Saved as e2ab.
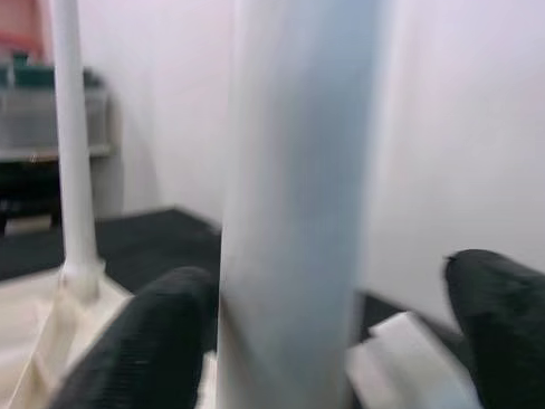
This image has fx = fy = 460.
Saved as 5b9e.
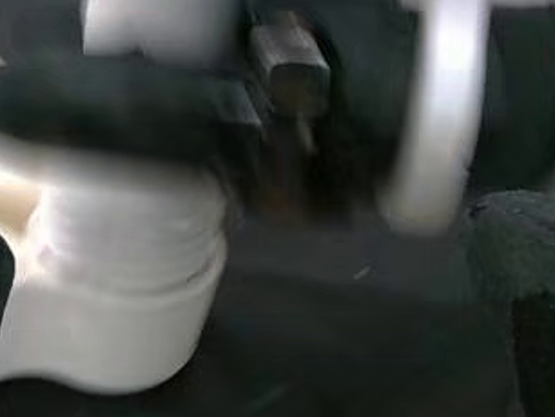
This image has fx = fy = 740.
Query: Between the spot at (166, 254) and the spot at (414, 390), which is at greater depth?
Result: The spot at (414, 390).
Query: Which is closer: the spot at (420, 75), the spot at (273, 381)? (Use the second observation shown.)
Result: The spot at (420, 75).
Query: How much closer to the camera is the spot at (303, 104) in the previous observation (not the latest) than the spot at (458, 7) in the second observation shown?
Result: 57 mm.
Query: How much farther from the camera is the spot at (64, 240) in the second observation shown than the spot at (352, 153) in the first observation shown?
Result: 95 mm.
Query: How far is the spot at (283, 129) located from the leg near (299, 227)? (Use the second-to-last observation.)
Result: 19 mm.
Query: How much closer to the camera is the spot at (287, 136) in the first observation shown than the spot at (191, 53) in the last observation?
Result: 64 mm.
